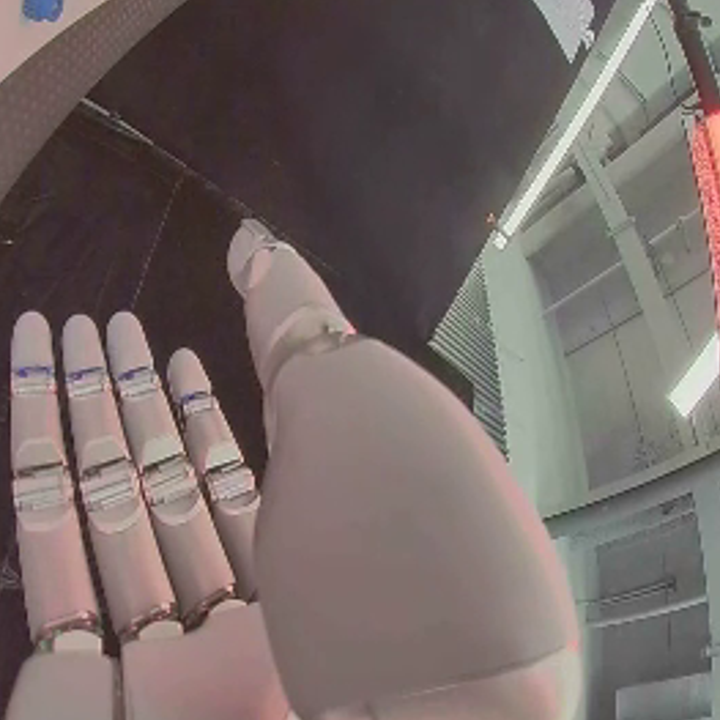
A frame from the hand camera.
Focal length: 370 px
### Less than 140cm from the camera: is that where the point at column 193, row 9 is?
yes

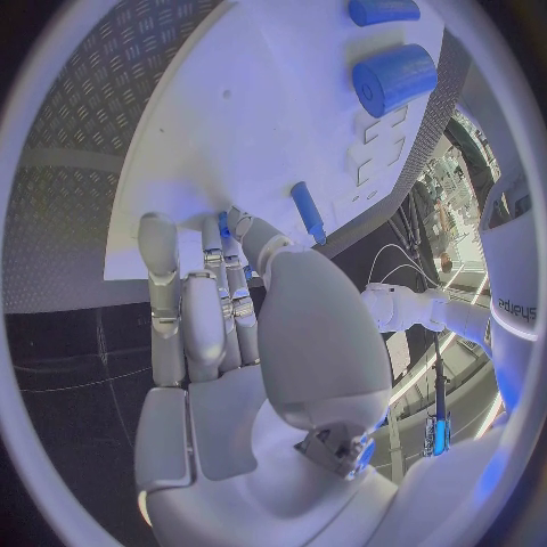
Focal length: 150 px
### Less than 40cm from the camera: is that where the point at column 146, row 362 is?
no

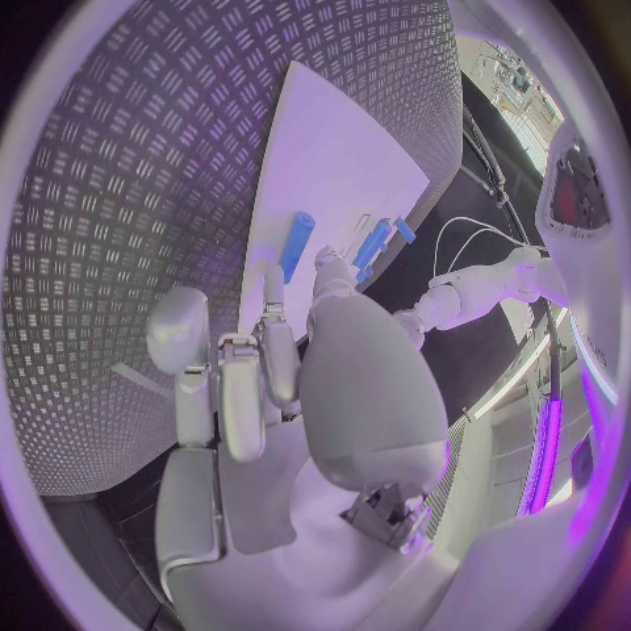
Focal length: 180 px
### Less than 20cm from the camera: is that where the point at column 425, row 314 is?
no

